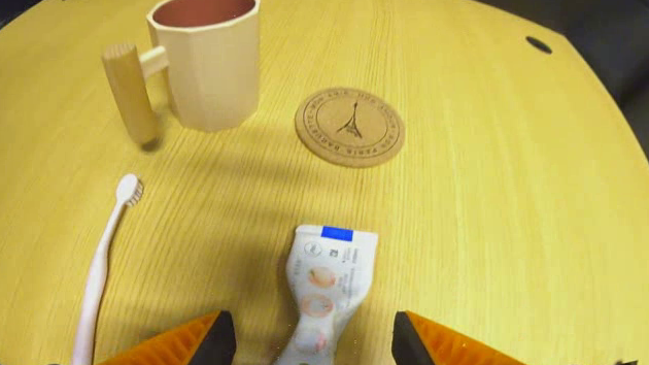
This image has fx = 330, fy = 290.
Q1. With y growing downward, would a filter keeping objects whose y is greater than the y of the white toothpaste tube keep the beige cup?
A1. no

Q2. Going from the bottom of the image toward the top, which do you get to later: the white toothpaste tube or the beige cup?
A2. the beige cup

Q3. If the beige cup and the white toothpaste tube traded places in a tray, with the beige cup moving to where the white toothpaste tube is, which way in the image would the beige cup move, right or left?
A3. right

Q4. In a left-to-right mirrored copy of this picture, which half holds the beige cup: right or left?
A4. right

